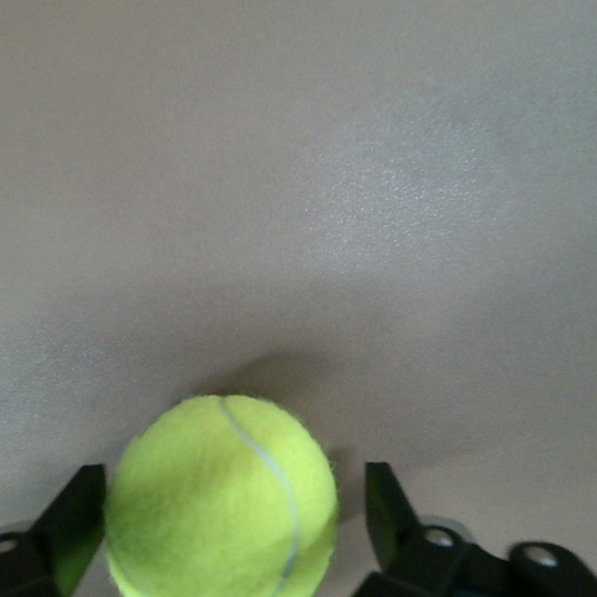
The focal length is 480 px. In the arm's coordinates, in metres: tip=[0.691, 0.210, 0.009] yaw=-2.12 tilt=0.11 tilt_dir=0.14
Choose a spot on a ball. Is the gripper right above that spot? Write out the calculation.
Ball: at (222, 496)
Spot straight below the gripper: (236, 475)
Error right in the image ~ 0.002 m
Error up in the image ~ 0.013 m (measured parallel to the ground, though from here the point appears below the landing spot)
Image right, in the arm's axes = (cos(yaw), sin(yaw)) = (cos(-2.12), sin(-2.12)) = (-0.522, -0.853)
Image up, in the arm's axes = (-sin(yaw), cos(yaw)) = (0.853, -0.522)
Move = error right * image right + error up * image up = 0.002 * (-0.522, -0.853) + 0.013 * (0.853, -0.522) = (0.010, -0.008) m
New position = tip + move = (0.691, 0.210) + (0.010, -0.008) = (0.701, 0.202) m
Distance to move = sqrt(0.010**2 + (-0.008)**2) = 0.013 m
Lined up (within 0.02 m)? 0.013 < 0.02, so yes
